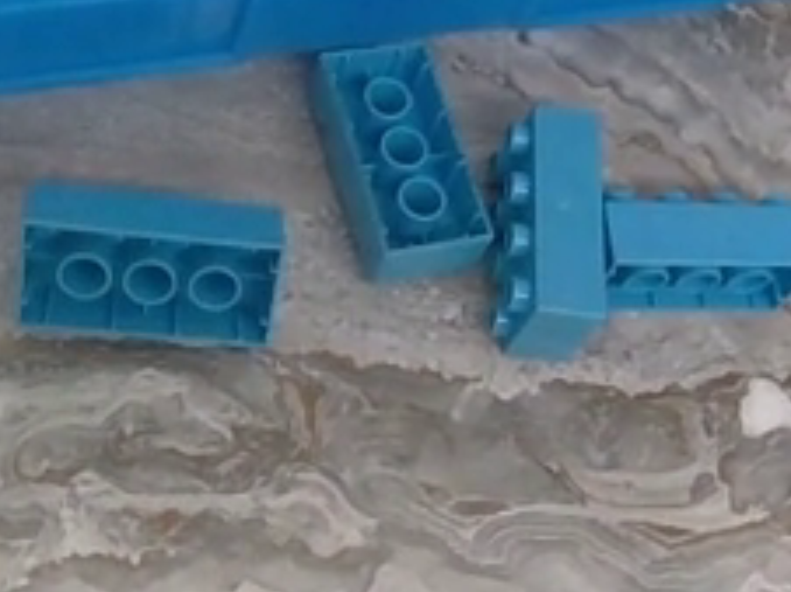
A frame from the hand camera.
Someone told to hand over the right one of the light blue brick located at <547, 271> and the light blue lego located at <400, 173>, as seen in this photo, gives the light blue brick located at <547, 271>. Was that wrong?
Answer: no
In a left-right flipped copy of this picture, which side would the light blue lego located at <400, 173> be on relative to the light blue brick located at <547, 271>, right or left?
Answer: right
